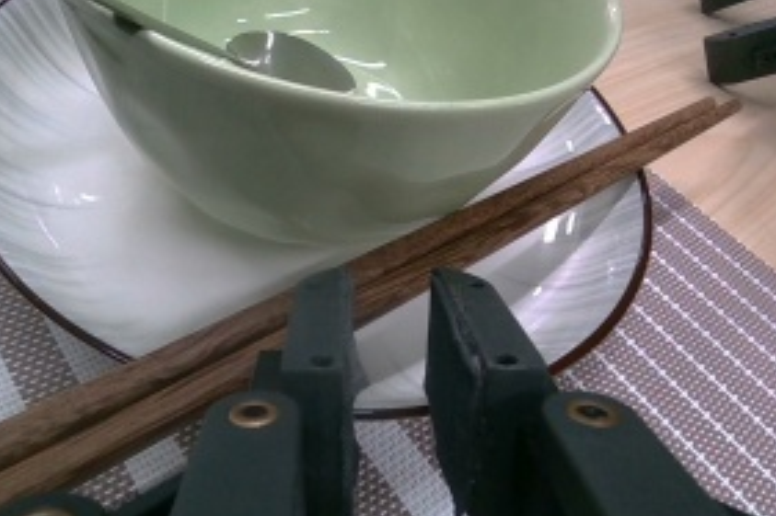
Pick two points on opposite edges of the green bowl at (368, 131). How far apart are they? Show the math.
Actual span ≈ 8.9 cm
Opposite edges: (103, 96), (575, 96)
Apparent span = 575 - 103 = 472 px
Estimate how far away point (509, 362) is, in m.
0.076
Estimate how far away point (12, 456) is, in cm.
7.7
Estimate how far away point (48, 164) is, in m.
0.153
